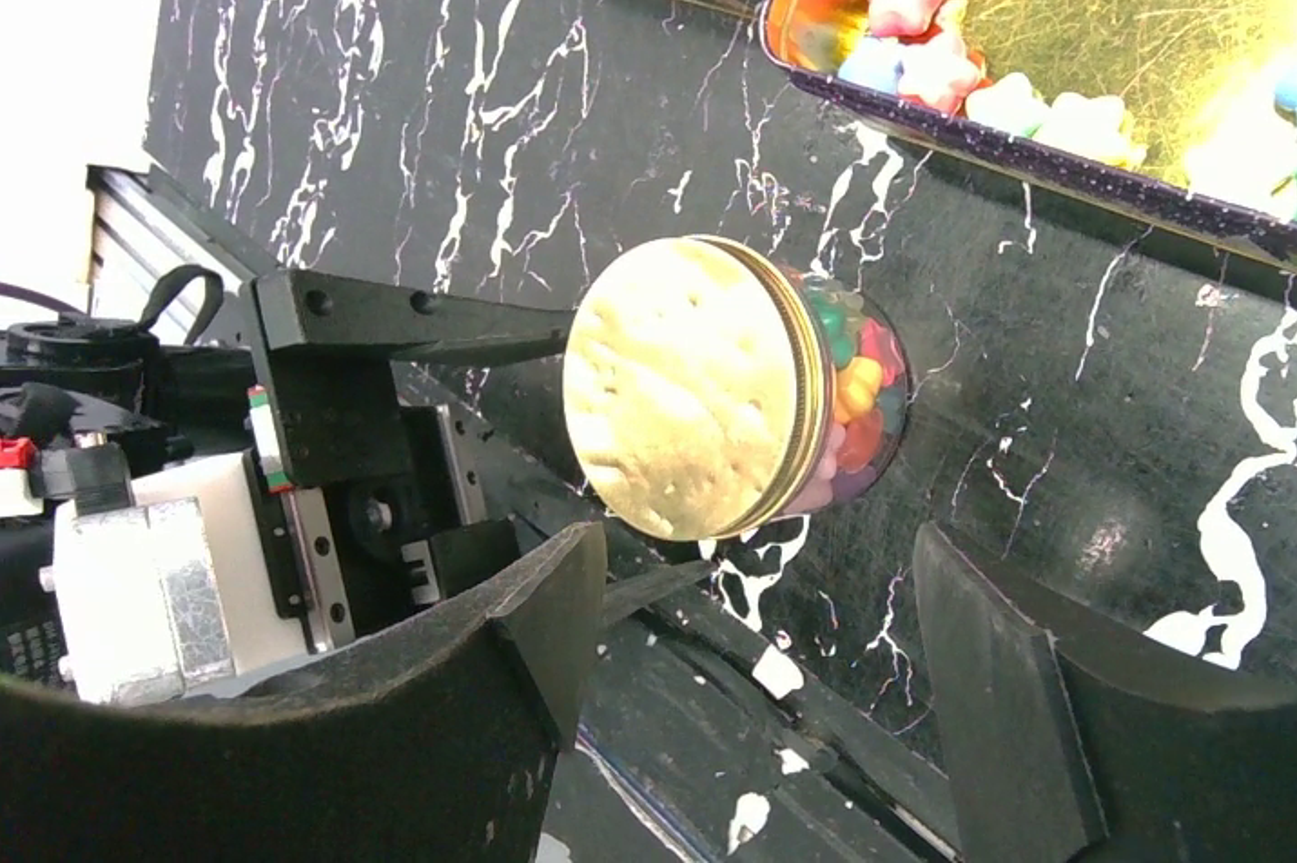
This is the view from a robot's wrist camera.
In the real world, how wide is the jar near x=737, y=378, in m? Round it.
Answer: approximately 0.10 m
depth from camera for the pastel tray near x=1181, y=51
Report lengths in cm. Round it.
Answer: approximately 20 cm
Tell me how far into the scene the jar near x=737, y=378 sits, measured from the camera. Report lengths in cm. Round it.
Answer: approximately 20 cm
